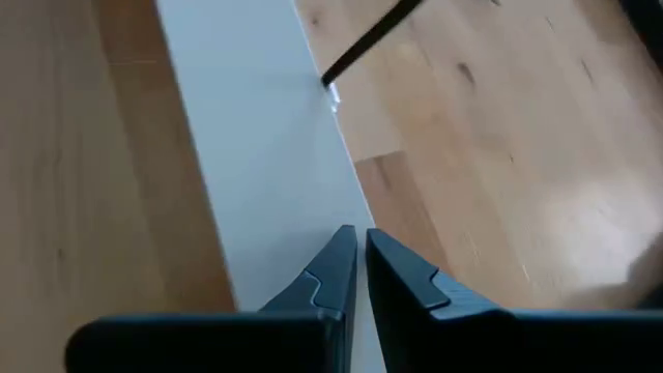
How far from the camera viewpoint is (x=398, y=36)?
20.9 centimetres

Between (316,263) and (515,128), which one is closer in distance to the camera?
(316,263)

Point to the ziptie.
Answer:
(369, 37)

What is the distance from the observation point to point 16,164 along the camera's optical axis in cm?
13.3

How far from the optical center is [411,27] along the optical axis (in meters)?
0.215

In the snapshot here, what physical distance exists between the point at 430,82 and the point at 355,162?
0.252 feet

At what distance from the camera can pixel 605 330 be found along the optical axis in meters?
0.035

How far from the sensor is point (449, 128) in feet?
0.660

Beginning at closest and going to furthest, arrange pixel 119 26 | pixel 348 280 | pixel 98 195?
pixel 348 280, pixel 98 195, pixel 119 26

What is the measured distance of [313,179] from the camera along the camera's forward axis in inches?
4.79

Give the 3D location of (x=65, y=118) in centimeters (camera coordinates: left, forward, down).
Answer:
(11.3, 14.2, -3.0)

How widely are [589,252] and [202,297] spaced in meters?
0.227

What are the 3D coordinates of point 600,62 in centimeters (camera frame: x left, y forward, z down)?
(-21.6, 26.6, -10.0)

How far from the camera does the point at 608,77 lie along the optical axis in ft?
0.864

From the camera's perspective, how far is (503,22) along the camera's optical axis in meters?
0.244

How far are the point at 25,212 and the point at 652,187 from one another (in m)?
0.371

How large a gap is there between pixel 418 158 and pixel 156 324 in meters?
0.171

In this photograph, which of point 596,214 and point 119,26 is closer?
point 119,26
